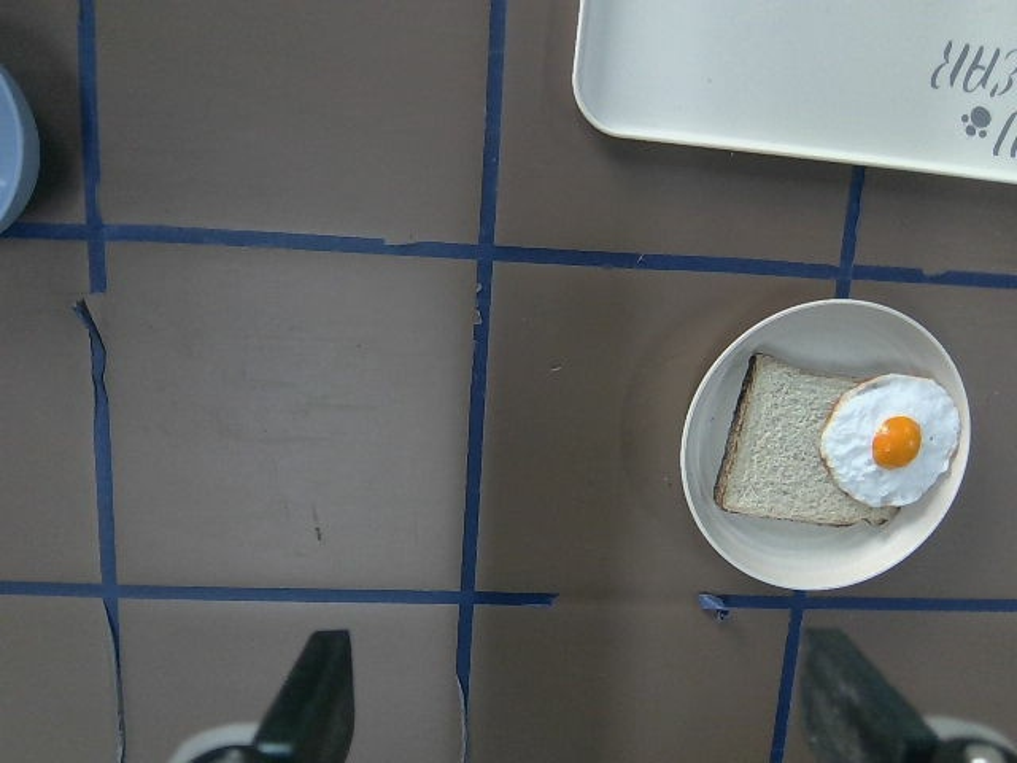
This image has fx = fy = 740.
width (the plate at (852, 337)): 8 in
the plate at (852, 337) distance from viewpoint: 19 in
